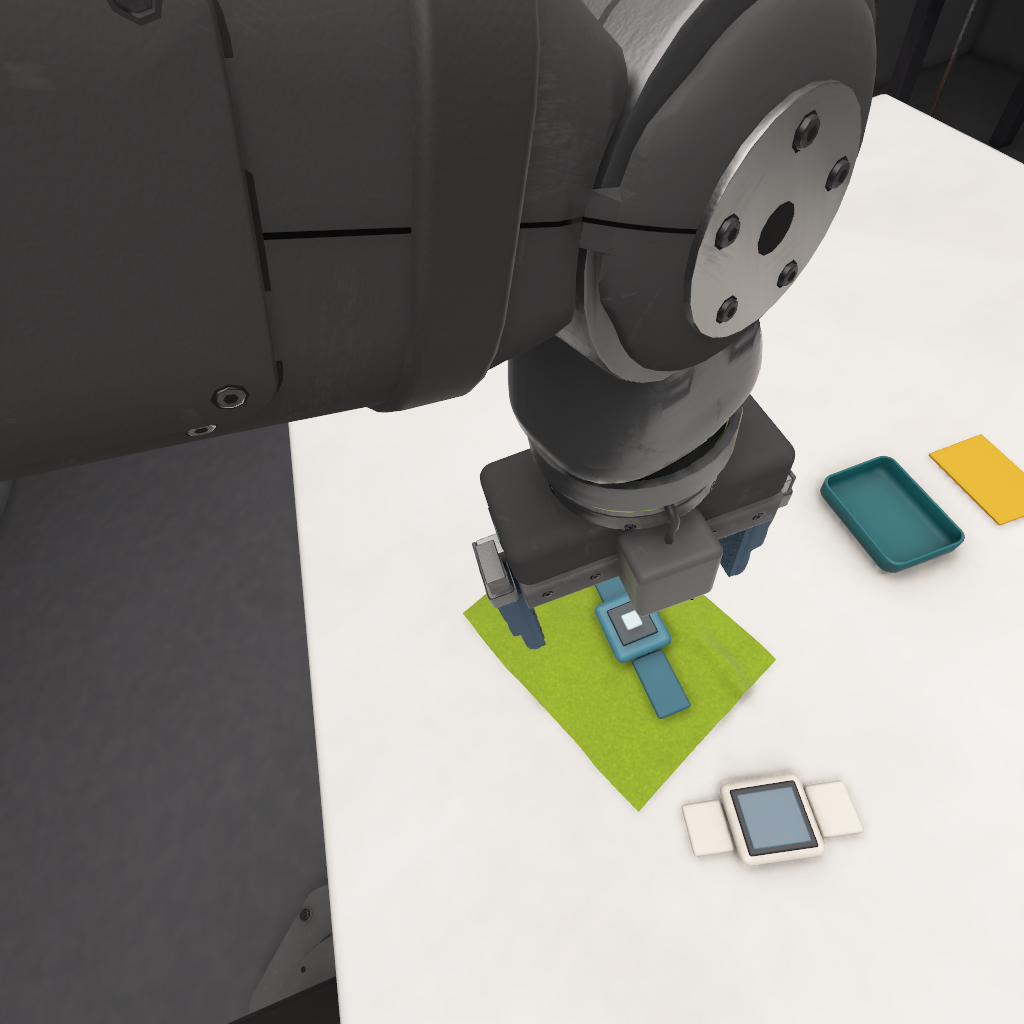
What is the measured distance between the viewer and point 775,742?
39.8cm

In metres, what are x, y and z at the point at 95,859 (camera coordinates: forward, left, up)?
(1.193, 0.933, -0.778)

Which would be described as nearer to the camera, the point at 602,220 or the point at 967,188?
the point at 602,220

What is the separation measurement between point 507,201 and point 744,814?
1.373 ft

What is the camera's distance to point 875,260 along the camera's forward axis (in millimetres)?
634

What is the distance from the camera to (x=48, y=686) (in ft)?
4.790

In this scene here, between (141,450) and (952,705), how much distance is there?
0.509 metres

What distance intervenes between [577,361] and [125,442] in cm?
10.4

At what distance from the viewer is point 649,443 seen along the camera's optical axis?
0.137 m

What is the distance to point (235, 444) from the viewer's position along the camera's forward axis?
1.822m

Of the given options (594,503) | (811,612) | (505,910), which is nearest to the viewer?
(594,503)

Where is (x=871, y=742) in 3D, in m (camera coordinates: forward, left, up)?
(0.386, -0.260, -0.167)

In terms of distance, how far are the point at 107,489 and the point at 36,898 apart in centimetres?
119.0

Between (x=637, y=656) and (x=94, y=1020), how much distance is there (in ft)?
4.569

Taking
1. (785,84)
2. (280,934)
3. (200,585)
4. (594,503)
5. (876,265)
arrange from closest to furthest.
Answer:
(785,84) < (594,503) < (876,265) < (280,934) < (200,585)

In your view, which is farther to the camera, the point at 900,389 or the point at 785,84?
the point at 900,389

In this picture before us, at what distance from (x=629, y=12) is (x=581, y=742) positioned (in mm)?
432

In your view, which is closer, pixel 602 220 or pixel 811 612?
pixel 602 220

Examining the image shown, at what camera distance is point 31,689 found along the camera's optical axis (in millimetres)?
1466

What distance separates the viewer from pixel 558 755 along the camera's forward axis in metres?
0.423

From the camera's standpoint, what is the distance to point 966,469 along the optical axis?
47.4cm

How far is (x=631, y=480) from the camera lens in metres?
0.151

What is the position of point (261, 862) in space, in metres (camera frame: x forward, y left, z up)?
(1.121, 0.527, -0.737)
